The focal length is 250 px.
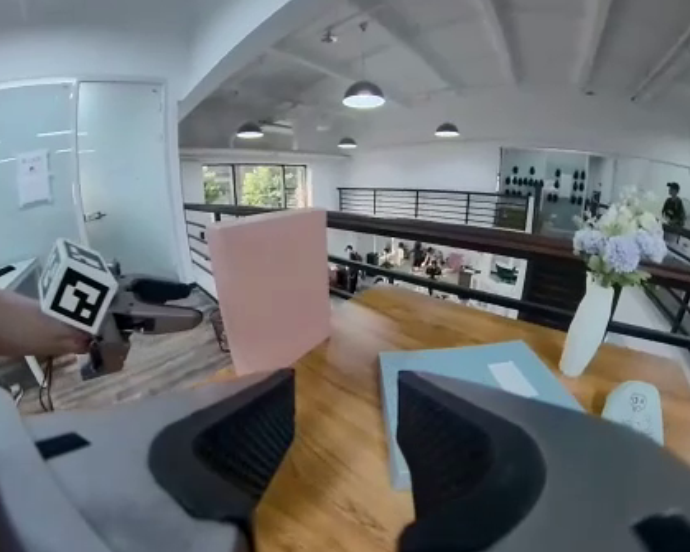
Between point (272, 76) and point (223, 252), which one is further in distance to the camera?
point (272, 76)

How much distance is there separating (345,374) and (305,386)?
0.084 m

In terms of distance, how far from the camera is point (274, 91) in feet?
14.479

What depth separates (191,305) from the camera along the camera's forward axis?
2350mm

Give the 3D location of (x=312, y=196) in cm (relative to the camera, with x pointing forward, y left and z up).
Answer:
(757.8, 105.8, 249.3)

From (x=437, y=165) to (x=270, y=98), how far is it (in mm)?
4594

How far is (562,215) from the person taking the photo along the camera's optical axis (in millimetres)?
5250

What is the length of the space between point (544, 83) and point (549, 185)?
2.720 metres

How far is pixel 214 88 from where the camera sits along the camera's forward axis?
179.5cm

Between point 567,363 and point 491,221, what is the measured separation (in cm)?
652.3

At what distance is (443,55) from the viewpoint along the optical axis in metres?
3.231

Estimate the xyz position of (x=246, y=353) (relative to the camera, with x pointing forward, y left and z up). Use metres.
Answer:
(0.429, 0.177, -0.142)

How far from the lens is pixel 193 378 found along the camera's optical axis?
144.0cm

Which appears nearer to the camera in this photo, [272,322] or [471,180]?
[272,322]

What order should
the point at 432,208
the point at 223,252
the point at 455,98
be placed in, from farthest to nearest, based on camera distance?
the point at 432,208, the point at 455,98, the point at 223,252

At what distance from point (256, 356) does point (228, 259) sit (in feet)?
0.650

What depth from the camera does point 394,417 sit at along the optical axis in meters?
0.342

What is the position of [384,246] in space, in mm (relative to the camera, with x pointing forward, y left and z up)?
(9299, -1503, 1109)

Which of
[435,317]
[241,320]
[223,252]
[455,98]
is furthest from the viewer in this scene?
[455,98]

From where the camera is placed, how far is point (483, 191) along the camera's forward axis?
221.88 inches

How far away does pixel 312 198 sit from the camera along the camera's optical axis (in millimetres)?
7570

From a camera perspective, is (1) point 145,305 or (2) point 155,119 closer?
(1) point 145,305

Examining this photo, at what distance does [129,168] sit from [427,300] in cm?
290.9
